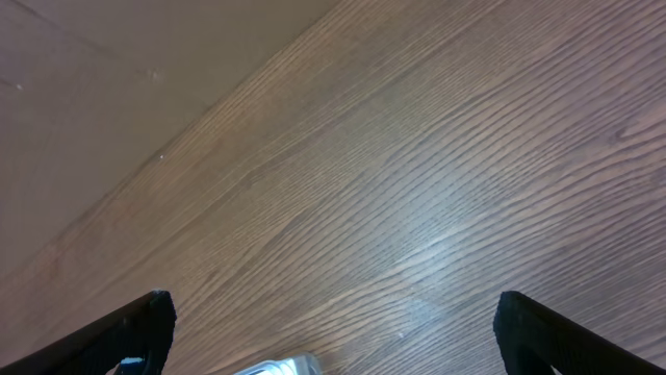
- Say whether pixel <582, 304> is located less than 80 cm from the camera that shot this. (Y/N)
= Y.
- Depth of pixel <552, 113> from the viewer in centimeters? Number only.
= 36.5
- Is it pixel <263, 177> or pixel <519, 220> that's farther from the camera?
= pixel <263, 177>
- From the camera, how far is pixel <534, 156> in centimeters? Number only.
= 36.3
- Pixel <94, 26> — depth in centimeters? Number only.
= 37.8
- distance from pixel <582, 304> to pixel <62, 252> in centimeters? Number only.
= 83.5
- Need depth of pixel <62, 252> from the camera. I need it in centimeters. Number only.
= 65.4
